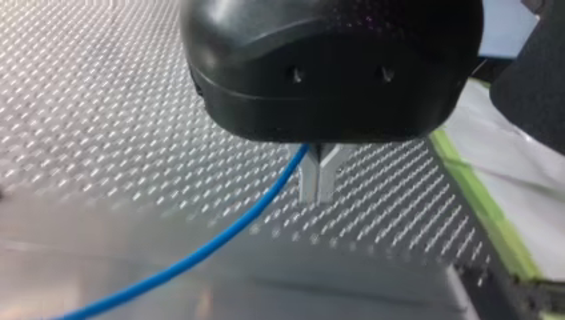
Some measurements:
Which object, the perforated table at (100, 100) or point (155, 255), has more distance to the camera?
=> perforated table at (100, 100)
